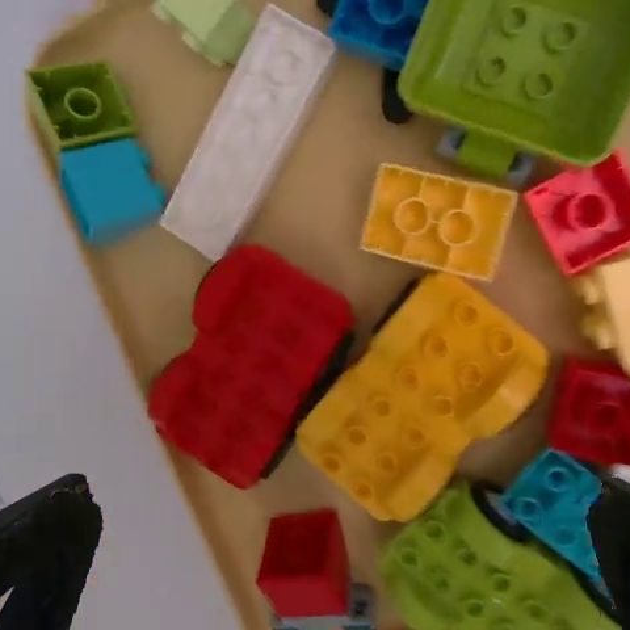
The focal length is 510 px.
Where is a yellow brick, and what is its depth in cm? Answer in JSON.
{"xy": [439, 221], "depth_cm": 18.2}
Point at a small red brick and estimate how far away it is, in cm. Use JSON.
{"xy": [591, 213], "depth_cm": 17.4}
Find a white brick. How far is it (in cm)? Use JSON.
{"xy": [251, 133], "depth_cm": 20.1}
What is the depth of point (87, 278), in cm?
24.8
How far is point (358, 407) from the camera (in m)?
0.198
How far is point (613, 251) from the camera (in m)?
0.171
